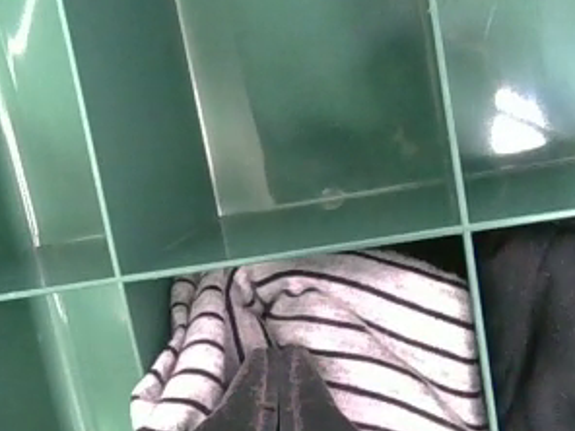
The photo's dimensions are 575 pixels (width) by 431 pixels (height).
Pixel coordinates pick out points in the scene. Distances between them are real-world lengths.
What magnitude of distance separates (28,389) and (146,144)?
0.270 feet

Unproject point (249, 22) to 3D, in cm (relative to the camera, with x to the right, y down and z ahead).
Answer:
(-0.9, -4.7, 18.8)

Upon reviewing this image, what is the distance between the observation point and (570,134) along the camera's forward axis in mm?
178

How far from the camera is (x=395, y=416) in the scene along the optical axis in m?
0.131

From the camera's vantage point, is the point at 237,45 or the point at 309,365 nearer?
the point at 309,365

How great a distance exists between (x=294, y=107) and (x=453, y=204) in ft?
0.196

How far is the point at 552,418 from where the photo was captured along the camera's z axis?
122 millimetres

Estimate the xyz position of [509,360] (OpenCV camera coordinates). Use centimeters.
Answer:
(3.7, 2.4, 12.5)

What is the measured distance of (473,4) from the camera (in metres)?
0.178

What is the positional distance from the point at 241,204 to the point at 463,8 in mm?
71

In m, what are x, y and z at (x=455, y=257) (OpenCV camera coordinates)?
(0.031, 0.008, 0.139)

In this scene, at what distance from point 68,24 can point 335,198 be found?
83 millimetres

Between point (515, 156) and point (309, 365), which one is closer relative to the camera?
point (309, 365)

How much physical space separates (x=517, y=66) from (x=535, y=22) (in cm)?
1.0

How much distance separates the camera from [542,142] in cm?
17.9

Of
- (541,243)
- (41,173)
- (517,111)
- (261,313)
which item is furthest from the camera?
(41,173)

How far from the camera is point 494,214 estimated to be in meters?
0.124

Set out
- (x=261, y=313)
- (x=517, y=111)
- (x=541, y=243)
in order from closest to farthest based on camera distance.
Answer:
(x=541, y=243) → (x=261, y=313) → (x=517, y=111)

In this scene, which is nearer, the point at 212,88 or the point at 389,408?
the point at 389,408

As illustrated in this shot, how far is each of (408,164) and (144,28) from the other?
6.9 cm

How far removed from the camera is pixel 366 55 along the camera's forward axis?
18.4cm

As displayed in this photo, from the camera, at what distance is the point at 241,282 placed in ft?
0.482

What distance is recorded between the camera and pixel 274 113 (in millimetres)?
190
